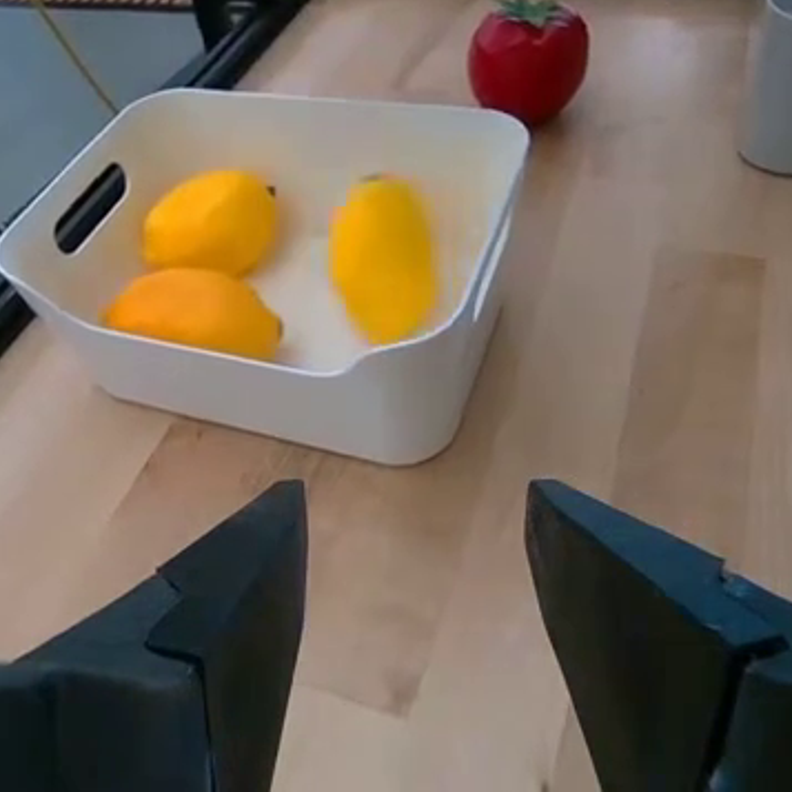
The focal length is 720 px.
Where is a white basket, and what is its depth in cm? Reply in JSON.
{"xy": [353, 400], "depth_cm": 25.9}
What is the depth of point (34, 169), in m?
2.070
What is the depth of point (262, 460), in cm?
30.3
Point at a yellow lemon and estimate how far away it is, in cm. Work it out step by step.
Pixel: (382, 247)
Edges: (332, 266), (433, 252)
Span in pixels = sqrt((433 - 332)^2 + (266 - 252)^2) = 102 px
True span: about 4.5 cm
Distance = focal length * true span / span in pixels = 720 * 4.5 / 102 = 31.8 cm
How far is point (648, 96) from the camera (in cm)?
43.0
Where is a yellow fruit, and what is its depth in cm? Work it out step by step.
Pixel: (196, 307)
Edges: (123, 292), (279, 323)
Span in pixels = sqrt((279 - 123)^2 + (323 - 292)^2) = 159 px
True span: about 6.7 cm
Distance = focal length * true span / span in pixels = 720 * 6.7 / 159 = 30.3 cm
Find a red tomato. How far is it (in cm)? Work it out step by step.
Pixel: (531, 36)
Edges: (476, 35), (582, 81)
Span in pixels = sqrt((582 - 476)^2 + (81 - 35)^2) = 116 px
True span: about 6.5 cm
Distance = focal length * true span / span in pixels = 720 * 6.5 / 116 = 40.3 cm
